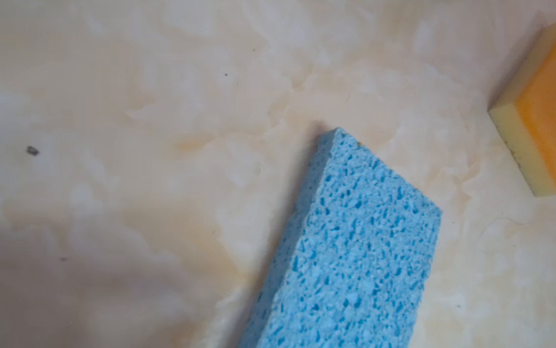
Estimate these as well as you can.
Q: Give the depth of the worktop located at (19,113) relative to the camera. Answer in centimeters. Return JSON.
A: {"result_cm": 10.4}
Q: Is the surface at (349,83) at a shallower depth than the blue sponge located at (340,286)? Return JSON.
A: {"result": false}
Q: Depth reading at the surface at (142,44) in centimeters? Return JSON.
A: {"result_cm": 13.2}
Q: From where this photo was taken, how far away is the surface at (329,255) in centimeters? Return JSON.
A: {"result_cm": 14.7}
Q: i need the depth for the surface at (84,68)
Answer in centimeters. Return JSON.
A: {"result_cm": 11.8}
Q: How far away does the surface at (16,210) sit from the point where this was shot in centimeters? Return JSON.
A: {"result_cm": 9.8}
